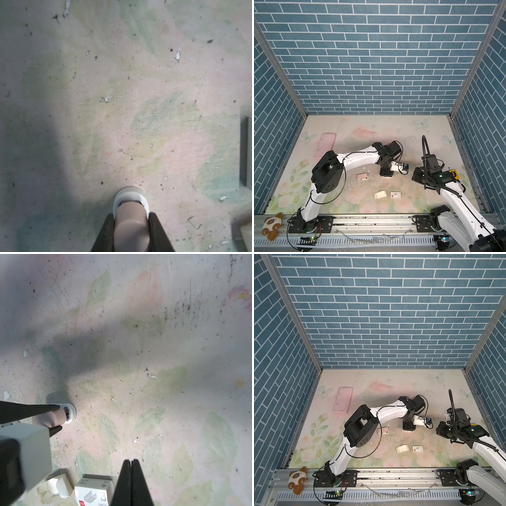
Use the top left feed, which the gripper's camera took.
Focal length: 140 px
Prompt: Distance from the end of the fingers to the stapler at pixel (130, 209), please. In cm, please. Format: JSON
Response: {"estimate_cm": 1.3}

